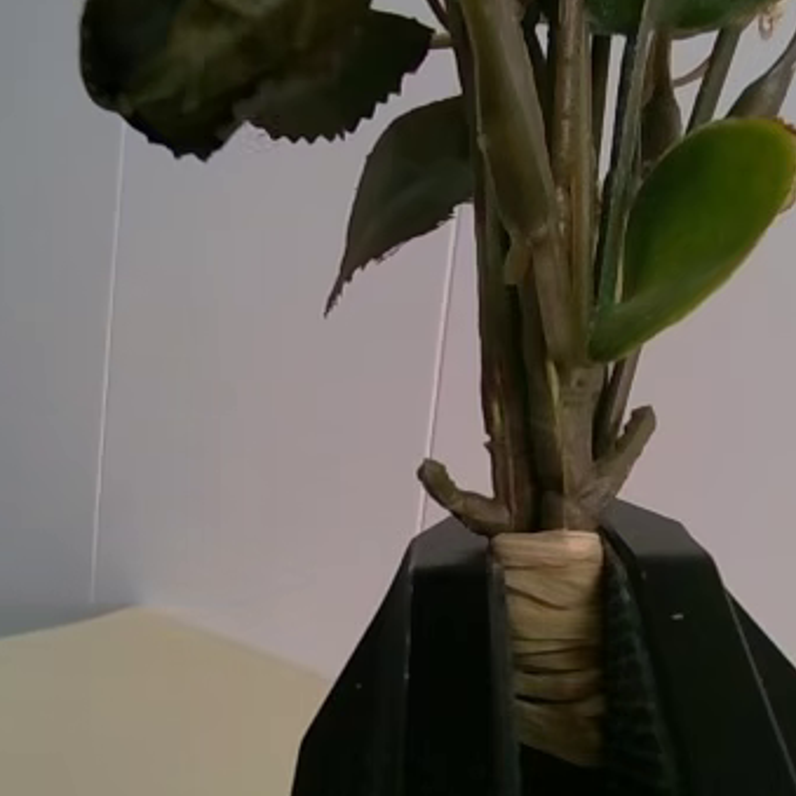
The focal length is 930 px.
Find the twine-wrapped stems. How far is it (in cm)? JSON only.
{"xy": [548, 646], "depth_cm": 8.1}
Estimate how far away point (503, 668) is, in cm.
6.6
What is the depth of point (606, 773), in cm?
7.7
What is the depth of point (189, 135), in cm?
7.4
